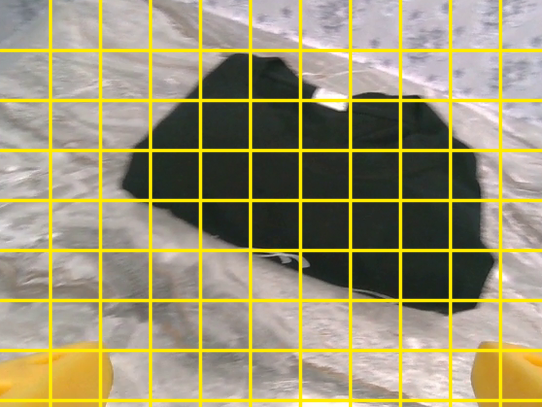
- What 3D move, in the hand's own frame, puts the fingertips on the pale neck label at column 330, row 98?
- 3 cm right, 3 cm up and 26 cm forward
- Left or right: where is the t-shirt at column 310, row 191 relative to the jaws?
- Right
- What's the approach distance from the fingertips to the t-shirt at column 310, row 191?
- About 18 cm
